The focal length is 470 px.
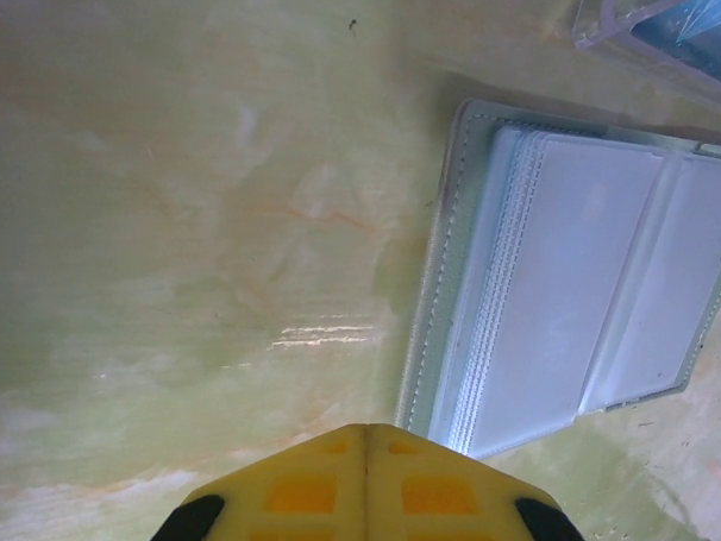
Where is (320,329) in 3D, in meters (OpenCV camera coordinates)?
(-0.010, 0.014, 0.113)

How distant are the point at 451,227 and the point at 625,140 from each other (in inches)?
2.70

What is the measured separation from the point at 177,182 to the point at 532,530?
79 millimetres

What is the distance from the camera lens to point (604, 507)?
0.233 m

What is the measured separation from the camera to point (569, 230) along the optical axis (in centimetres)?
12.2

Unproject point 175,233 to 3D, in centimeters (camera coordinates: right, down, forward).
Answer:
(-3.5, -0.7, 8.9)

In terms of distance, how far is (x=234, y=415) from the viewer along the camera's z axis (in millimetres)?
110

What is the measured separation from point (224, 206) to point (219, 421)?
5.1 centimetres

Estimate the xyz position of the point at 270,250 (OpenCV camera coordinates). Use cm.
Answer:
(-1.9, -0.4, 9.9)

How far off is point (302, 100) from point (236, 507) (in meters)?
0.072

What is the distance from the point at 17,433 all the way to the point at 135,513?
0.110ft

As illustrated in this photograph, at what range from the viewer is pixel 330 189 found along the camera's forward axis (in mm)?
101

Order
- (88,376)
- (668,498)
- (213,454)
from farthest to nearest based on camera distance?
1. (668,498)
2. (213,454)
3. (88,376)

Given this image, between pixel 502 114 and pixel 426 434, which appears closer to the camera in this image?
pixel 502 114

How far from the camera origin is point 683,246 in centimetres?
16.3

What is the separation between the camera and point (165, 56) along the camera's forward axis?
0.078 m

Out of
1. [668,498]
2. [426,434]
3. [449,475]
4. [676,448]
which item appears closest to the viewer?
[449,475]

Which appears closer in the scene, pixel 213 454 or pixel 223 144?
pixel 223 144

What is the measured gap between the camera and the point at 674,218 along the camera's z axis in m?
0.154

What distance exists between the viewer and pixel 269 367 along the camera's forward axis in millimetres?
110

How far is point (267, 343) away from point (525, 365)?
76mm

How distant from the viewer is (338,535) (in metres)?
0.056

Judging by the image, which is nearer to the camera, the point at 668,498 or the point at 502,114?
the point at 502,114
